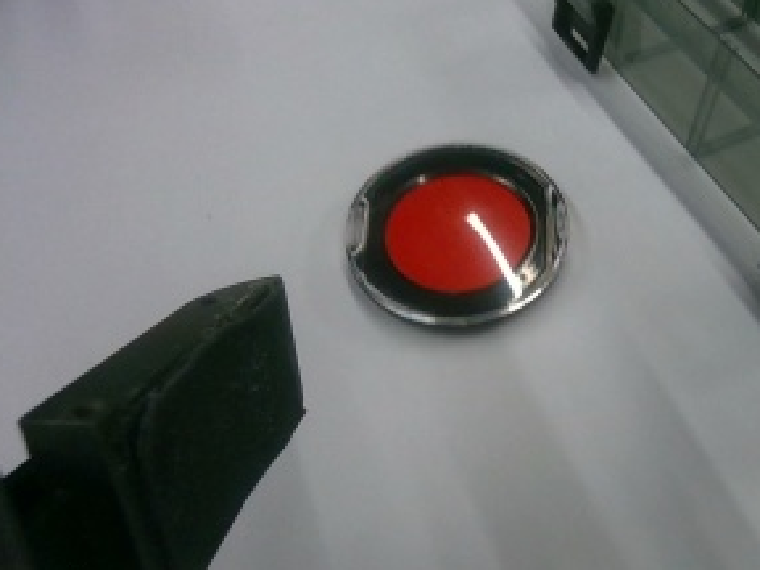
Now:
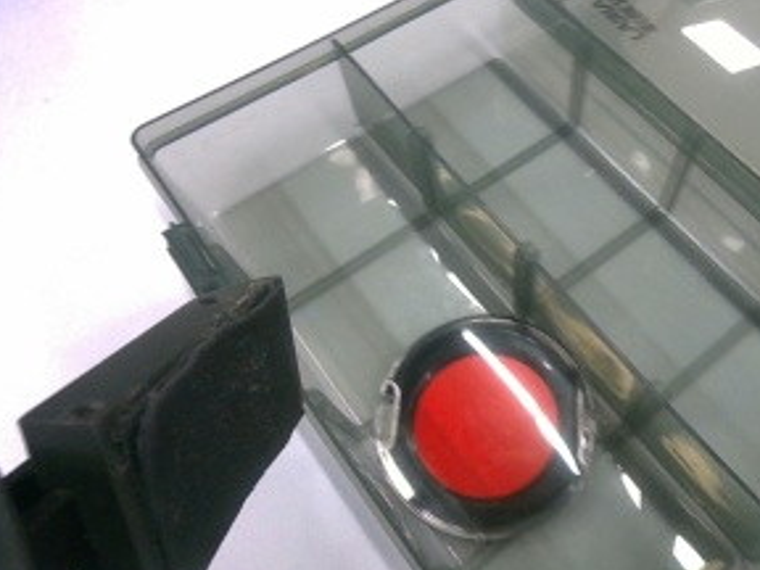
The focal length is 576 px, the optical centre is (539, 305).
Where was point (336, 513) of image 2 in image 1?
[672, 209]
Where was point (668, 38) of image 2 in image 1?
out of view
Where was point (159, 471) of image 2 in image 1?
on the gripper
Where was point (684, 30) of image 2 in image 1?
out of view
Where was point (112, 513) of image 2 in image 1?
on the gripper
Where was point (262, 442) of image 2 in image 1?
on the gripper
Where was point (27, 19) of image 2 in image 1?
out of view
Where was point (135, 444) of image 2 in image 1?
on the gripper
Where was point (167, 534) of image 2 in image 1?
on the gripper
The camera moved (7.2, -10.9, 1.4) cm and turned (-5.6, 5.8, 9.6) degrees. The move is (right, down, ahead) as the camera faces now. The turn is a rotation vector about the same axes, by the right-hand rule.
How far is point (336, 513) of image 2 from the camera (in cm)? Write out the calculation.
Match in image 1: (672, 209)
Lens distortion: small
Corrected for the turn = (672, 209) rotated by (5.6, -5.8, -9.6) degrees = (592, 136)
Disparity in y = 136 - 513 = -377 px
Pixels from centre = 136 - 305 = -169 px
Depth = (focal length * move down - pixels from centre * move ahead) / disparity = (576 * (-10.9) - (-169) * 1.4) / (-377) = (-6278.4 - (-236.6)) / (-377) = -6041.8 / (-377) = 16.0 cm
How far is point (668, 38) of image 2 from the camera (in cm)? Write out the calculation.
Match in image 1: out of view, so can't triangulate
Estimated depth: about 24.2 cm
